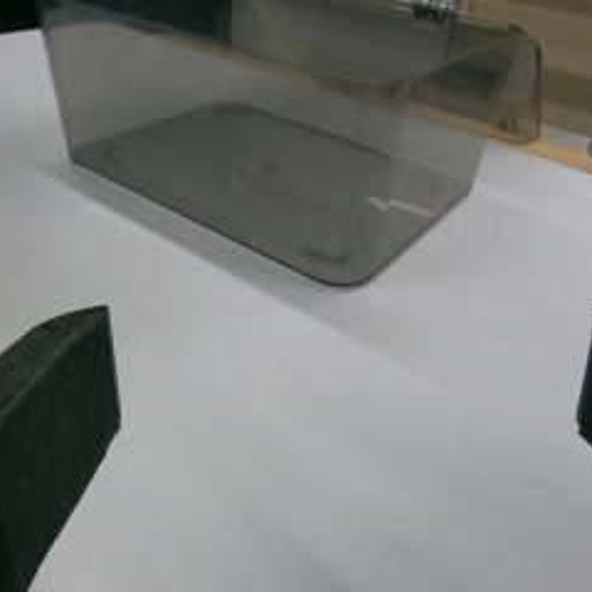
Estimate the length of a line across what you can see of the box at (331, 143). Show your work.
Actual span ≈ 24.7 cm
Edges: (67, 143), (482, 143)
Apparent span = 482 − 67 = 415 px
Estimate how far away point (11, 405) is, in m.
0.064
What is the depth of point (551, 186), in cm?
36.6
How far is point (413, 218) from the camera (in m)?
0.273
